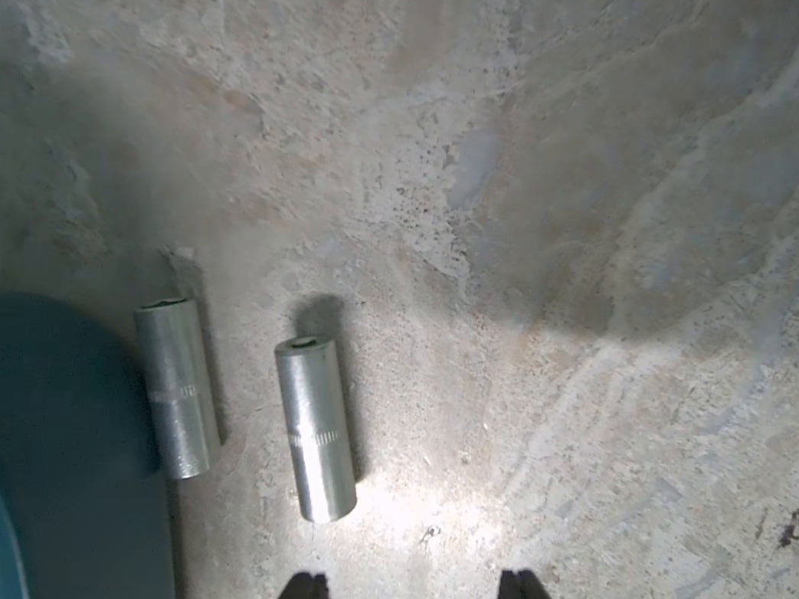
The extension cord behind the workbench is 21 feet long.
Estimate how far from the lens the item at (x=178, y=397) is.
about 14.2 cm

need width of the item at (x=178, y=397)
about 1.6 cm

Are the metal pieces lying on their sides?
Yes, the metal pieces are lying on their sides.

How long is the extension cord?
21 feet

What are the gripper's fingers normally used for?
They are used for grasping and holding objects.

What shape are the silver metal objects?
They are cylindrical.

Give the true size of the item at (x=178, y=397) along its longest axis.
about 4.7 cm

